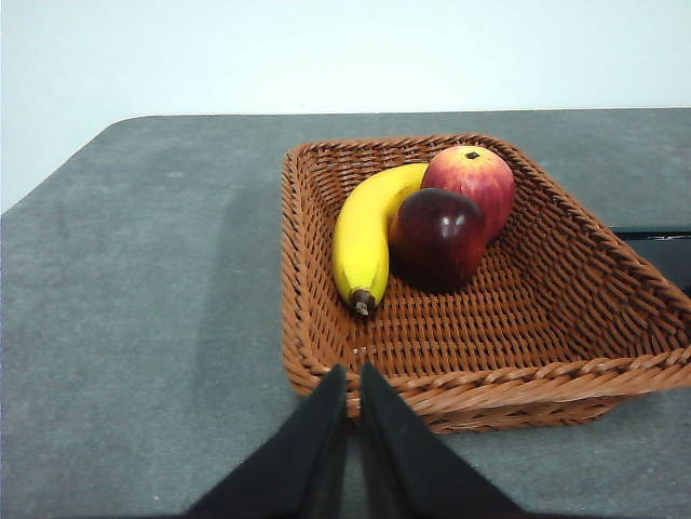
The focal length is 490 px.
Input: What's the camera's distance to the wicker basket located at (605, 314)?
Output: The camera is 269 millimeters from the wicker basket located at (605, 314).
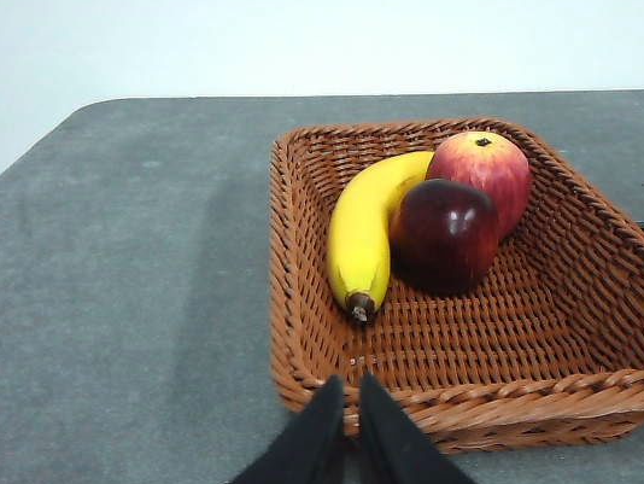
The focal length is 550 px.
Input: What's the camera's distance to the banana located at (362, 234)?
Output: The camera is 312 millimeters from the banana located at (362, 234).
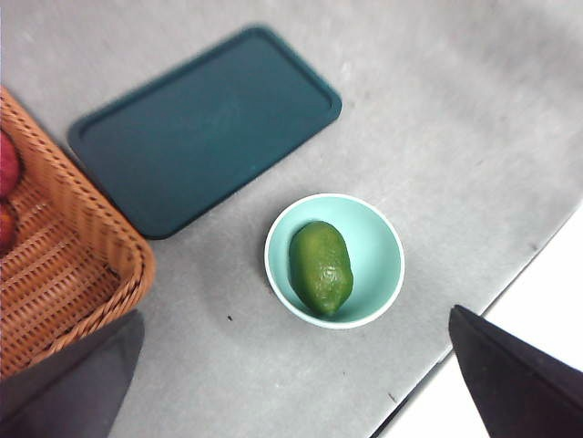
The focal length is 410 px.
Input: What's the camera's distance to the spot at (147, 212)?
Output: The camera is 406 millimeters from the spot at (147, 212).
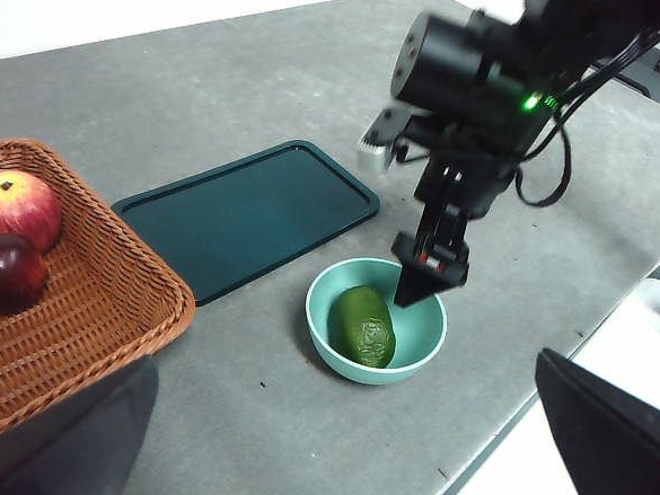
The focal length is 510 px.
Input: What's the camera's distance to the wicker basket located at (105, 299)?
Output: The camera is 459 millimeters from the wicker basket located at (105, 299).
